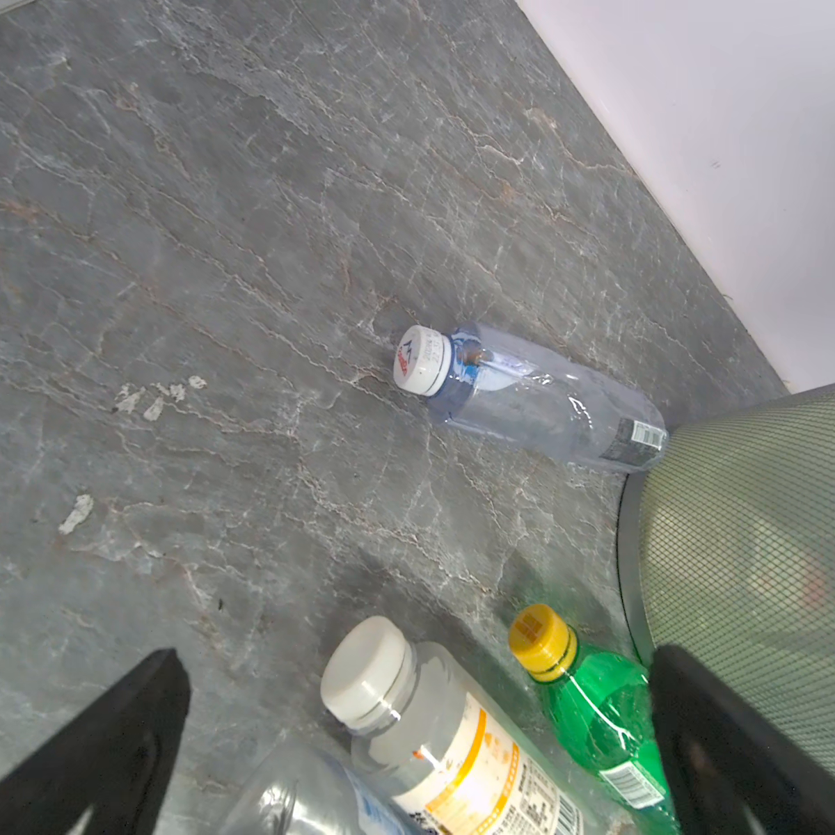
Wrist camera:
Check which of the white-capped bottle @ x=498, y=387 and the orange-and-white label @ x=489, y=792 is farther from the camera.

white-capped bottle

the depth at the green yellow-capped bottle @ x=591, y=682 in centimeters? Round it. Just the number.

24

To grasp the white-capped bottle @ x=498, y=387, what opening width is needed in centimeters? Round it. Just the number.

5

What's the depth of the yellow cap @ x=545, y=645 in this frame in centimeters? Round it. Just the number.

23

